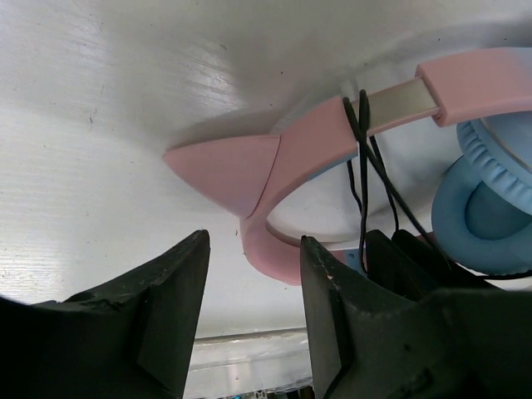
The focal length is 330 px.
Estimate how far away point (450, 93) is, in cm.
11.3
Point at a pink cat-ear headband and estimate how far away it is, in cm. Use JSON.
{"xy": [246, 174], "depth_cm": 14.9}
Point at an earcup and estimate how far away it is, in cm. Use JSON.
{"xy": [503, 255], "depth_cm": 17.4}
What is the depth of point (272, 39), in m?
0.116
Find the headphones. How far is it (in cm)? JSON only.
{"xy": [479, 89], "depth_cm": 11.1}
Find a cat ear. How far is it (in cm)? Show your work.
Pixel: (228, 169)
Endpoints: (184, 146), (267, 179)
Size in pixels = √((267 - 184)² + (179 - 146)²) = 89 px
True size ≈ 4.0 cm
Distance = focal length × true size / size in pixels = 330 × 4.0 / 89 = 14.8 cm
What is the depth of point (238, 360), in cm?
51.5
